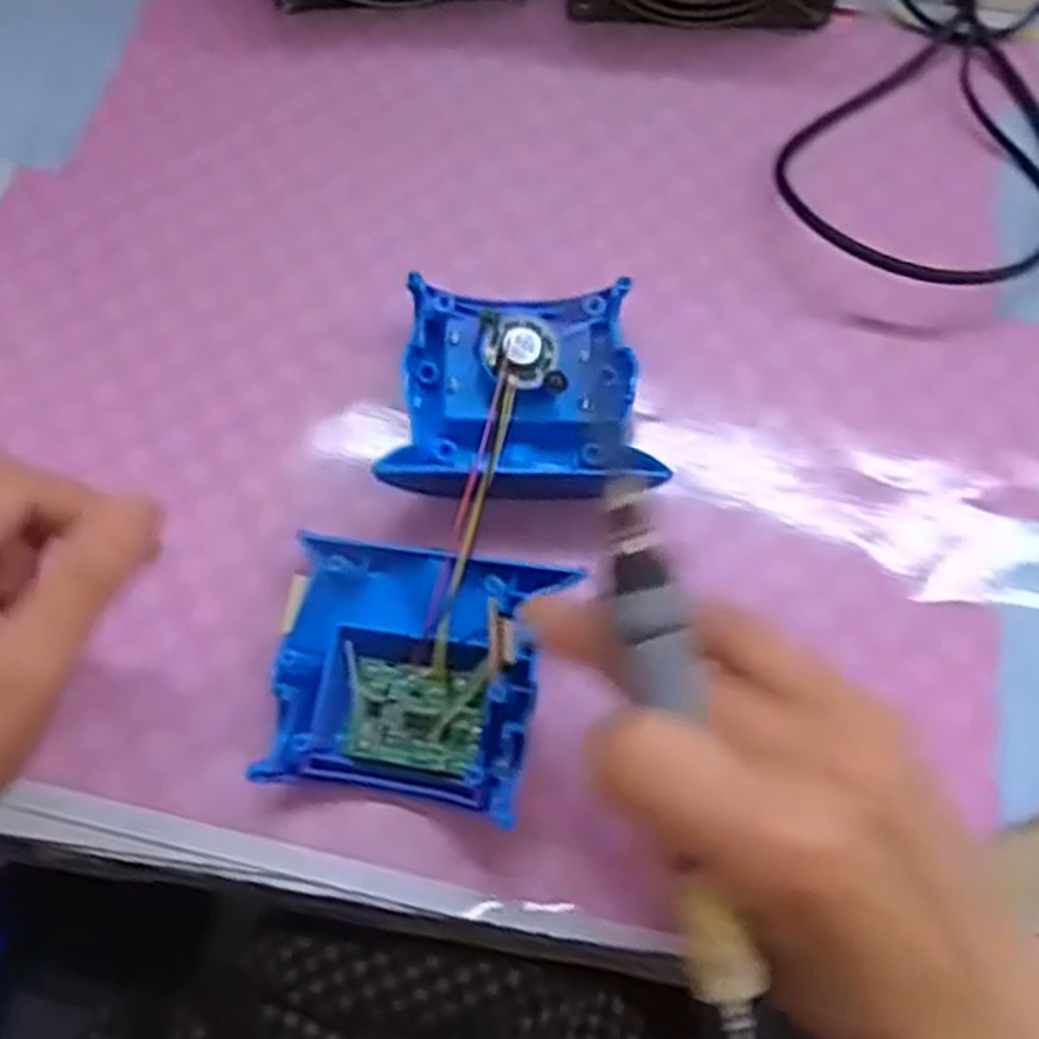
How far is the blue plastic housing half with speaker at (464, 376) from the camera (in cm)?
37.2
